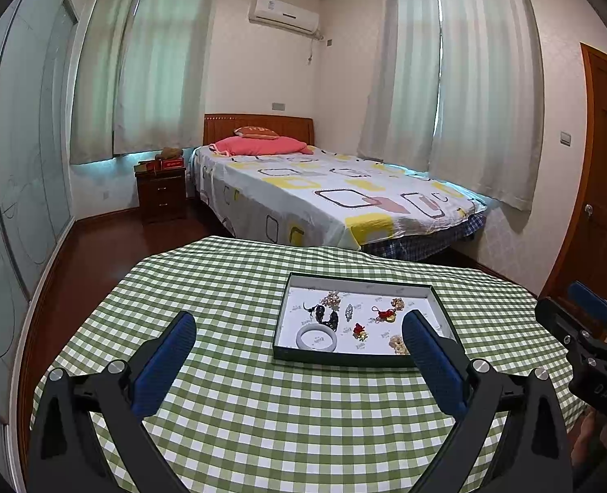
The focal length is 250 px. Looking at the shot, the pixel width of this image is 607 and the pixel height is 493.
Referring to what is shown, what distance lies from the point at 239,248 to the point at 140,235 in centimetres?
152.8

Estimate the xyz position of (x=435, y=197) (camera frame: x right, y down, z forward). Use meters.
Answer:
(0.783, -0.287, 1.318)

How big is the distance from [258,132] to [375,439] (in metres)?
2.414

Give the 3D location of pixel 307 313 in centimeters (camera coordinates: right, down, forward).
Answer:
(0.8, 12.7, 47.0)

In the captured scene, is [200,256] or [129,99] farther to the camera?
[129,99]

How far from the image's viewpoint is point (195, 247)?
695 mm

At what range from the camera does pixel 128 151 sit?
5.670 feet

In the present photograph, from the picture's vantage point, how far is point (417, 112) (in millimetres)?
1682

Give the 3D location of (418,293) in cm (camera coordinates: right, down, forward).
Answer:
(26.4, 10.8, 52.7)

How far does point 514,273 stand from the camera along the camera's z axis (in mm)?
1359

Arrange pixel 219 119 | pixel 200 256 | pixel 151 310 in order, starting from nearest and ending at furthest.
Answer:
pixel 151 310, pixel 200 256, pixel 219 119

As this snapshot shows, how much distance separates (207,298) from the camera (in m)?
0.476

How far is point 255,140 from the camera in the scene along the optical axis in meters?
2.132

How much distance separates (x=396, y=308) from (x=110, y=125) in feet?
8.009

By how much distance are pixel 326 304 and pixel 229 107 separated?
2491mm

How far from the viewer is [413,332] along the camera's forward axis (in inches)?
3.91

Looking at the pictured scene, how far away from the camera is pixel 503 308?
494mm

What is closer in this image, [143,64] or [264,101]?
[143,64]

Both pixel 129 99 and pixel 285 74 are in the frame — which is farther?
pixel 285 74

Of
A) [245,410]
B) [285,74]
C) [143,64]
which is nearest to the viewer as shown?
[245,410]

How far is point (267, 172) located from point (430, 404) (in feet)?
4.169

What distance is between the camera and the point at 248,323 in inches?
16.98

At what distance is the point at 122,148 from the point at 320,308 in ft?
7.407
